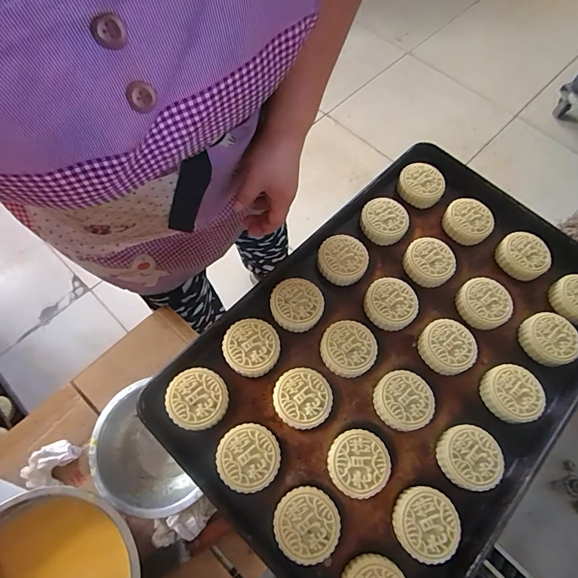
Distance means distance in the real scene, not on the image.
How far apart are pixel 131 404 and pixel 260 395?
0.763 feet

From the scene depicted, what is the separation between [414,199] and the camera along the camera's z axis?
0.588m

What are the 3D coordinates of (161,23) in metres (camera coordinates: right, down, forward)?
(-0.065, -0.135, 0.199)

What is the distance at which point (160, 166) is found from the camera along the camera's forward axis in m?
0.280

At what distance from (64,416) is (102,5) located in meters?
0.594

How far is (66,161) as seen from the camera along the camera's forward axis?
23.1 cm

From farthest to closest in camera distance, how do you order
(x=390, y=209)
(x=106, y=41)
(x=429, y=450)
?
1. (x=390, y=209)
2. (x=429, y=450)
3. (x=106, y=41)

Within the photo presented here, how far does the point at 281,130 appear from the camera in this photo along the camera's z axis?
43.0 cm

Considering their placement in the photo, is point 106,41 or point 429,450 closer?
point 106,41

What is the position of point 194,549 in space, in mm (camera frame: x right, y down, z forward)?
(-131, 363, 507)

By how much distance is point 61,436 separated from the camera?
1.895 feet

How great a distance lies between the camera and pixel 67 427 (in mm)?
585

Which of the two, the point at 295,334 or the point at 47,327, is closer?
the point at 295,334

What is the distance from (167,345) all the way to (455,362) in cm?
46.1

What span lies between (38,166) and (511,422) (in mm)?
550

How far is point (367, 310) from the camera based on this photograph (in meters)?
0.509

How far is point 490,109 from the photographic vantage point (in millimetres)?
1650

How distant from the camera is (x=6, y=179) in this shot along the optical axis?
9.03 inches

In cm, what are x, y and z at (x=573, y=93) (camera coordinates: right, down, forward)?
(115.9, -79.1, 153.5)

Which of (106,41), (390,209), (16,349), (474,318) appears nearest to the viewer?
(106,41)

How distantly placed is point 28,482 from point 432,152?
0.789 metres

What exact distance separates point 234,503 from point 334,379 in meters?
0.187

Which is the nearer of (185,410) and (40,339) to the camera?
(185,410)
